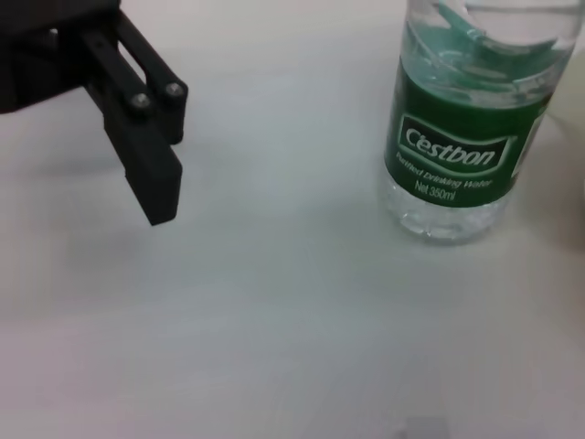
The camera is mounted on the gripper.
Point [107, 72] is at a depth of 6.4 in.
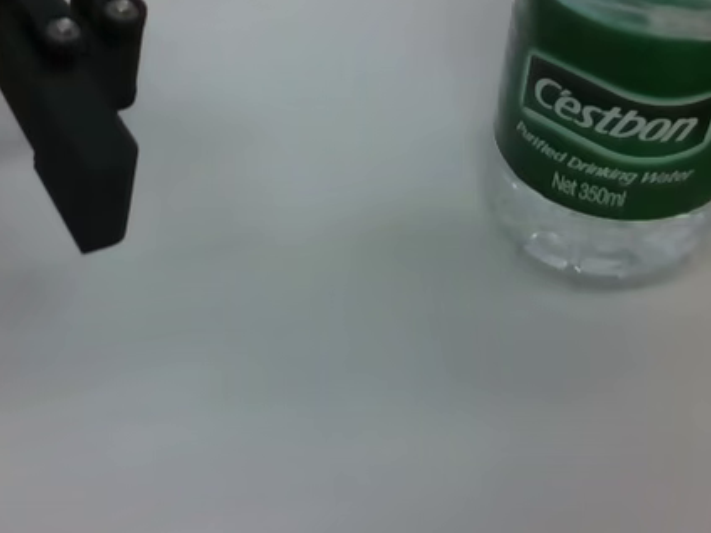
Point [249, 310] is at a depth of 10.1 in.
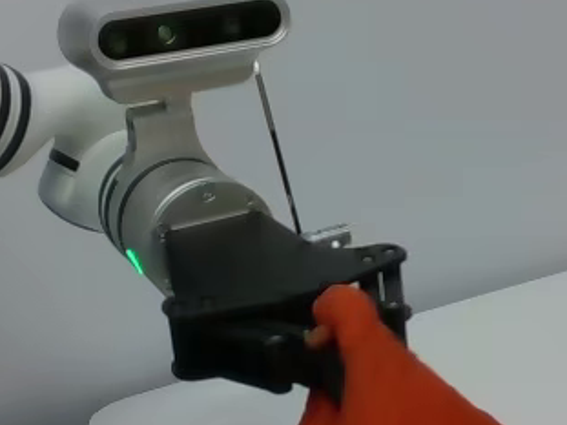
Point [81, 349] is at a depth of 32.4 in.
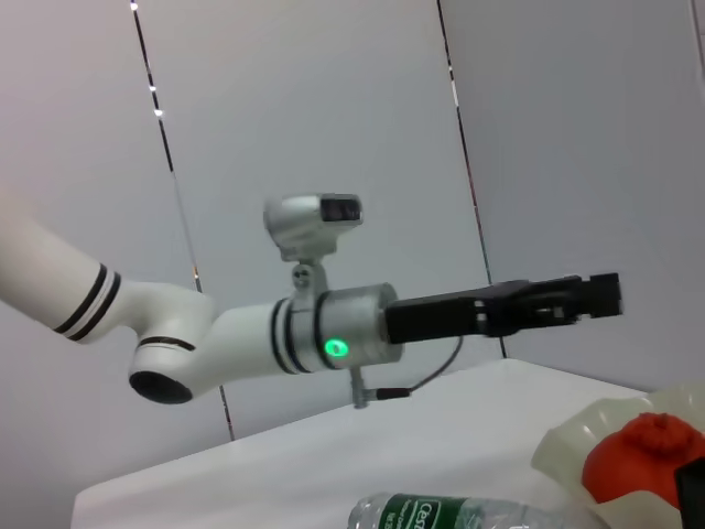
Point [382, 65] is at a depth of 35.1 in.
